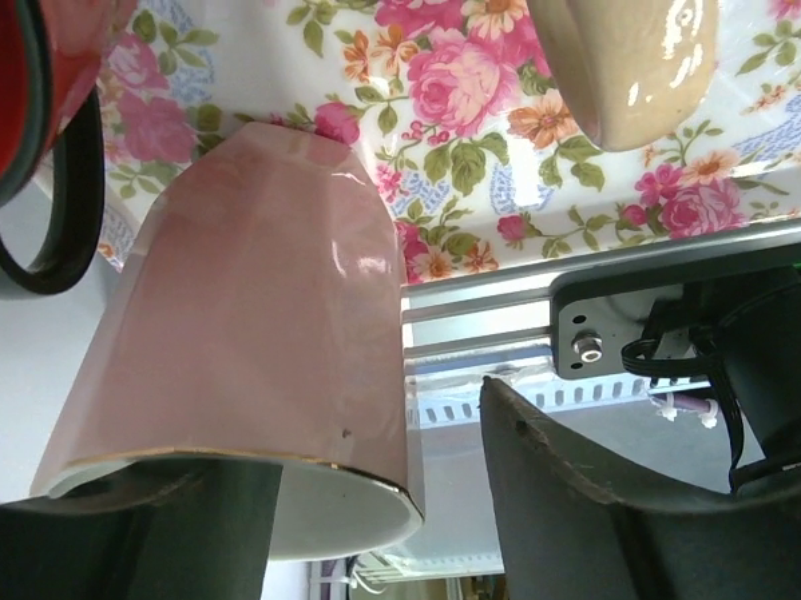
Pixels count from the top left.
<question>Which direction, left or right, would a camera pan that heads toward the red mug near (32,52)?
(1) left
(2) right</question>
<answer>(1) left</answer>
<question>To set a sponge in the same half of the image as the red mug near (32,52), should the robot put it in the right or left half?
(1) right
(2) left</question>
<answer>(2) left</answer>
